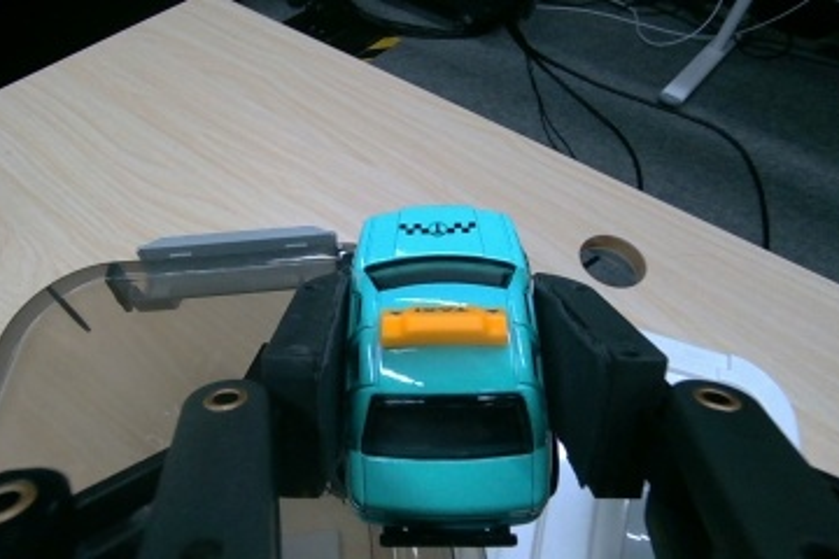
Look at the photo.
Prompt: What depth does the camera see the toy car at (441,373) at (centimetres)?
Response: It's about 8.2 centimetres away.

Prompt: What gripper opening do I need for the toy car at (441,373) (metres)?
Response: That'd be about 0.032 metres.

